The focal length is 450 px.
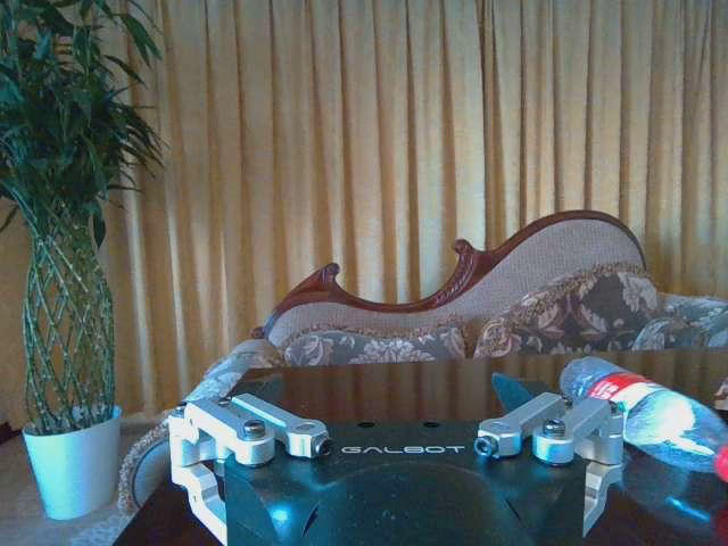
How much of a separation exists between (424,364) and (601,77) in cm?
243.0

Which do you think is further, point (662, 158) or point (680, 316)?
point (662, 158)

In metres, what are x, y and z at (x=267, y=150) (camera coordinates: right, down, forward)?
(-0.515, -0.668, 2.354)

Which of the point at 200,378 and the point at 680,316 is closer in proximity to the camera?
the point at 680,316

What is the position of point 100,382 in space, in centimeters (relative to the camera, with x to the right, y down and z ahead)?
(-106.6, 42.5, 178.4)

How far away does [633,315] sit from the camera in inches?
64.24

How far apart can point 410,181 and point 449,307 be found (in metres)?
0.835

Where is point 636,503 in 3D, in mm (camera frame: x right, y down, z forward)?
(211, 177, 345)

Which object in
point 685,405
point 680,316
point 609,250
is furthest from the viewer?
point 609,250

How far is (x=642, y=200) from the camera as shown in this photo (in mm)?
2503

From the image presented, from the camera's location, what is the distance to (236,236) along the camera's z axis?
2396 millimetres

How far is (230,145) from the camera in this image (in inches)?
92.22

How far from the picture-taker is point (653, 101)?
2457 mm

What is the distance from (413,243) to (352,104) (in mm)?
809

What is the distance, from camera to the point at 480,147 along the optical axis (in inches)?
92.95

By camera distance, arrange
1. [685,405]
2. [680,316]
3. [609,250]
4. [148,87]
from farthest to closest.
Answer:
[148,87], [609,250], [680,316], [685,405]

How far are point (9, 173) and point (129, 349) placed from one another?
1.132 m

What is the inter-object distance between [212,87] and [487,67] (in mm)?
1456

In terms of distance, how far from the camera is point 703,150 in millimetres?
2490

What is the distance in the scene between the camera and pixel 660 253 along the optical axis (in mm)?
2542

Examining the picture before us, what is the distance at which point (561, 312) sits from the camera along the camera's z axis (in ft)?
5.438

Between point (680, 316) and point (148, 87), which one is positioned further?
point (148, 87)

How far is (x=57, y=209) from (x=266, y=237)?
0.972 metres
